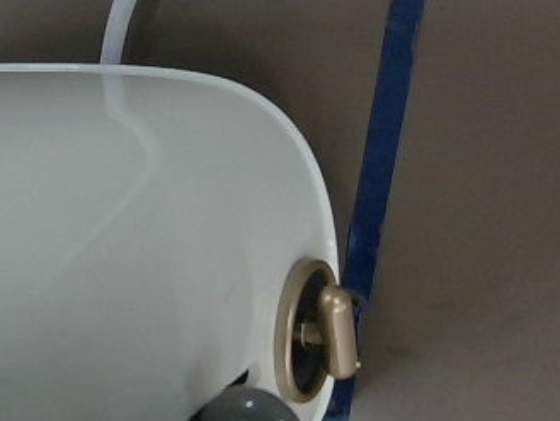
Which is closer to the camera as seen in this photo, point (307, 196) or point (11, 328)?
point (11, 328)

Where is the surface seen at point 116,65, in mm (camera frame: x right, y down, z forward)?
(-51, -46, 244)

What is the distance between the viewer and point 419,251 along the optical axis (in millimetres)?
244

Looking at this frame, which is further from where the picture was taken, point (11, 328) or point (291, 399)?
point (291, 399)

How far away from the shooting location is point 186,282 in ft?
0.540

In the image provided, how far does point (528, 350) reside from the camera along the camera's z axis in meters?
0.238

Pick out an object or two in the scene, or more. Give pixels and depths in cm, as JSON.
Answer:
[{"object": "toaster", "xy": [0, 256], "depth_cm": 13.1}]

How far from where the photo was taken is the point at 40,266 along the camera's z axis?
0.136 metres

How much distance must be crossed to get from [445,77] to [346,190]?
0.045m

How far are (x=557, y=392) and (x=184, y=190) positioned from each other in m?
0.133

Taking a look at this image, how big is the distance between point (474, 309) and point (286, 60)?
0.311ft

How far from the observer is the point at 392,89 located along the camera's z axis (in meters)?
0.236

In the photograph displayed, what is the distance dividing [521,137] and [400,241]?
0.047 metres

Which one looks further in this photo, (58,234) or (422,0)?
(422,0)

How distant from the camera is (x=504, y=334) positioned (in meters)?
0.240

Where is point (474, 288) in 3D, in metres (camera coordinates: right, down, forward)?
(0.057, 0.023, 0.240)

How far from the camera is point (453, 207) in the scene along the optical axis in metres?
0.237

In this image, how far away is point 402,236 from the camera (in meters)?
0.245
